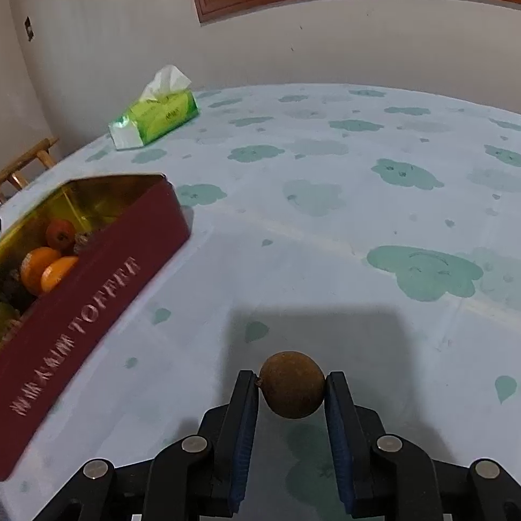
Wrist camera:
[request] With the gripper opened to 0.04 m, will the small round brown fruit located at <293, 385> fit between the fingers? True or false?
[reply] True.
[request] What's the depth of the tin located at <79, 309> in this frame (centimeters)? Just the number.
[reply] 15.9
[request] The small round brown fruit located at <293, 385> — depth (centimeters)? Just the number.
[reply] 11.5
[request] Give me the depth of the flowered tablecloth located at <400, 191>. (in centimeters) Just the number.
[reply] 23.9
